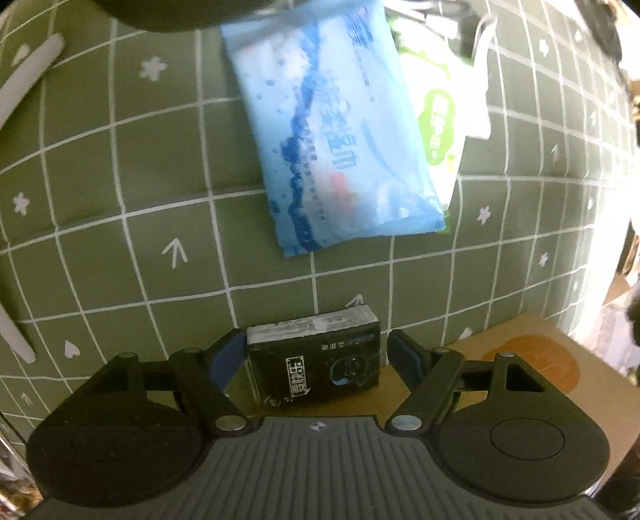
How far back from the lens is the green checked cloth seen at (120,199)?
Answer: 12.0 cm
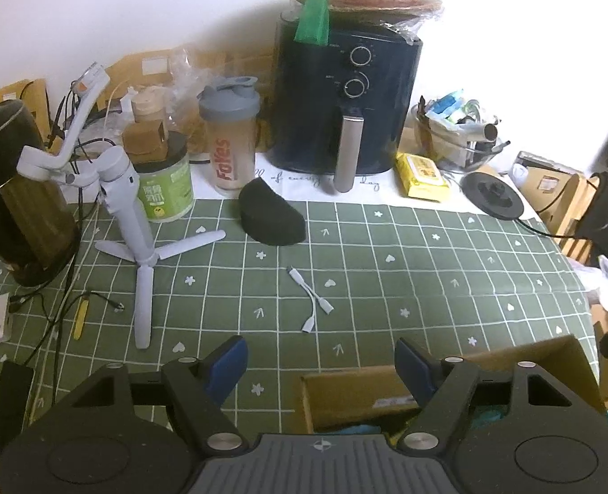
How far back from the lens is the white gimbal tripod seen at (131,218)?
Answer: 35.0 cm
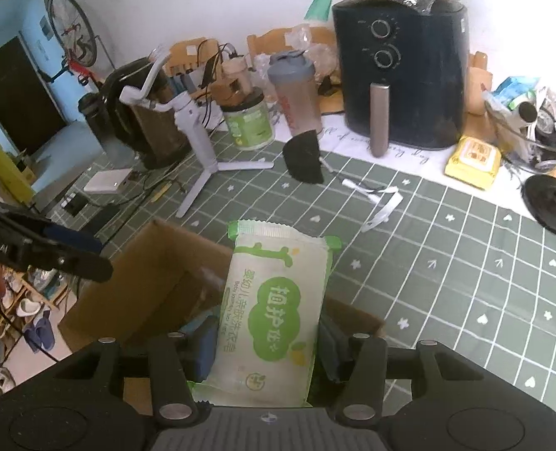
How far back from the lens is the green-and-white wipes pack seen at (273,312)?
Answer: 12.1 cm
